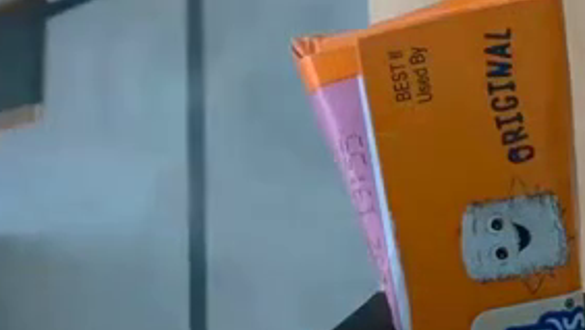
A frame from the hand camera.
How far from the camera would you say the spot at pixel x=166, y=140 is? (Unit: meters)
2.09m.
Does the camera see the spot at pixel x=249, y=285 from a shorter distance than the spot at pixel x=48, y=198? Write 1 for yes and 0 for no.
1
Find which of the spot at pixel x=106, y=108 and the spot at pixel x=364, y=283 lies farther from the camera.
The spot at pixel x=106, y=108.
